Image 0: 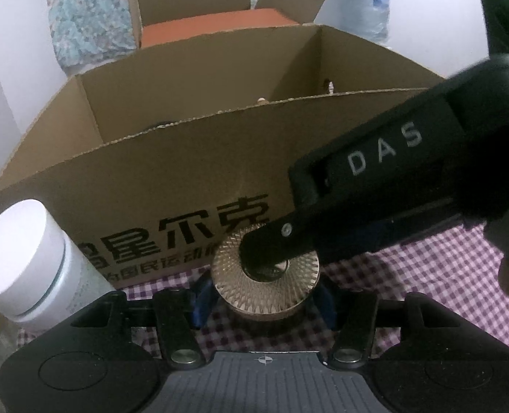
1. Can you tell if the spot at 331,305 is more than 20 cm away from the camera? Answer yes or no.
No.
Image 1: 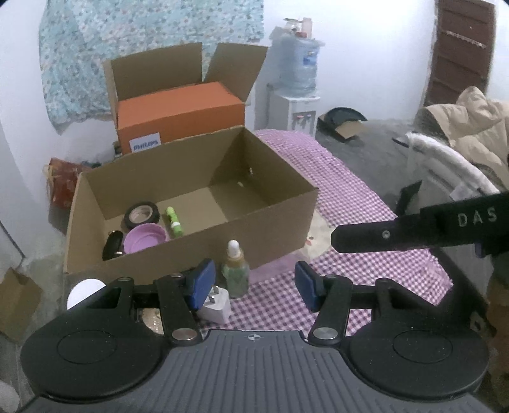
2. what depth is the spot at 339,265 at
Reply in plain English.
The estimated depth of the spot at 339,265 from the camera is 33.7 cm.
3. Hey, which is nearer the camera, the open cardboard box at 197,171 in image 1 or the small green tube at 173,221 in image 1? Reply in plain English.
Weighing the open cardboard box at 197,171 in image 1 against the small green tube at 173,221 in image 1 for camera distance, the nearer is the small green tube.
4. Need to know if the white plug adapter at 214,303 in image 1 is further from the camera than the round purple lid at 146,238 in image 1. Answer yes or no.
No.
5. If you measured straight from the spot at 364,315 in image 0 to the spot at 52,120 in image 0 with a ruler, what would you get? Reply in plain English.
The spot at 52,120 in image 0 lies at a distance from the spot at 364,315 in image 0 of about 25.6 cm.
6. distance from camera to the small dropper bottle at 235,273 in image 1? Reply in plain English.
Along the camera's viewing axis, the small dropper bottle at 235,273 in image 1 is 26.1 cm out.
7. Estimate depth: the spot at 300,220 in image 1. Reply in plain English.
Along the camera's viewing axis, the spot at 300,220 in image 1 is 31.2 cm out.
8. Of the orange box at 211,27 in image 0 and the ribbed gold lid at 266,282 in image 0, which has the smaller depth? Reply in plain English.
Measured from the camera, the closer of the orange box at 211,27 in image 0 and the ribbed gold lid at 266,282 in image 0 is the ribbed gold lid.
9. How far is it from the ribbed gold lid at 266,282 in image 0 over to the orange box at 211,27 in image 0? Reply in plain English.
A string stretched from the ribbed gold lid at 266,282 in image 0 to the orange box at 211,27 in image 0 would measure 68.5 cm.
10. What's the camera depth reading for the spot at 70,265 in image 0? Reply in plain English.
From the lens, the spot at 70,265 in image 0 is about 9.7 cm away.
